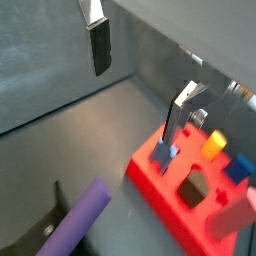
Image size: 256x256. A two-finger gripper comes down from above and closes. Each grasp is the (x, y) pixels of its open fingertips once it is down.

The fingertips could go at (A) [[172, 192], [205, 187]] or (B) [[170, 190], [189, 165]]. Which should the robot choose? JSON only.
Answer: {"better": "A", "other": "slips"}

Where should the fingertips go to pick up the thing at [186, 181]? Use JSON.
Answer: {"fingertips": [[180, 176], [202, 201]]}

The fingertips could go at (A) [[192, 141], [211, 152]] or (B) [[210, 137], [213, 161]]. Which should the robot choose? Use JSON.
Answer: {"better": "B", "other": "finger_hits_object"}

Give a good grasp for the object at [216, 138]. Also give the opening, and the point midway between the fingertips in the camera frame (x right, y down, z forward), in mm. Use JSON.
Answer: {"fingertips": [[202, 141], [220, 154]], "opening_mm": 51, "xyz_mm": [221, 39, 399]}

